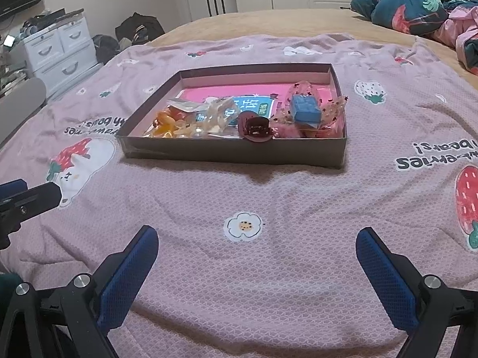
Relative to the camera, the box sits at a depth of 25.7 centimeters.
The width of the blue block located at x=306, y=111 is 3.4 centimeters.
From the viewpoint of this photo, the blue block located at x=306, y=111 is 26.4 centimeters away.
